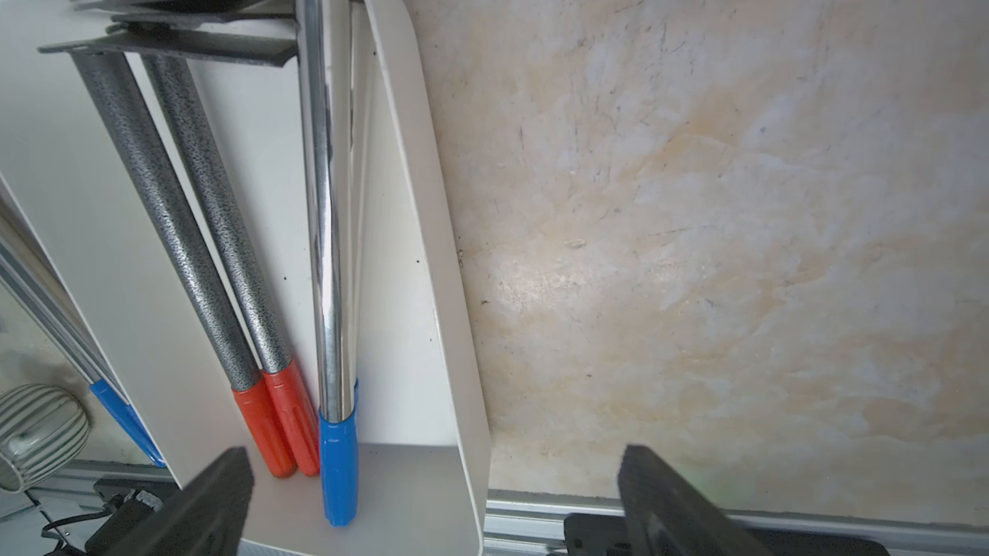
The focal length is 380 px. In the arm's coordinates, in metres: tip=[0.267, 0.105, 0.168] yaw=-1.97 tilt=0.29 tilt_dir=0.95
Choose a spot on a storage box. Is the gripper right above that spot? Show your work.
Storage box: at (425, 444)
Going straight down, the gripper lands at: (514, 219)
Error right in the image ~ -0.060 m
Error up in the image ~ -0.198 m
Image right, in the arm's axes = (cos(yaw), sin(yaw)) = (cos(-1.97), sin(-1.97)) = (-0.389, -0.921)
Image up, in the arm's axes = (-sin(yaw), cos(yaw)) = (0.921, -0.389)
Move = error right * image right + error up * image up = -0.060 * (-0.389, -0.921) + (-0.198) * (0.921, -0.389) = (-0.159, 0.132) m
Goal = tip + move = (0.267, 0.105) + (-0.159, 0.132) = (0.108, 0.237) m
Length of the move = sqrt((-0.159)**2 + 0.132**2) = 0.207 m
Lined up (within 0.02 m)? 0.207 >= 0.02, so no
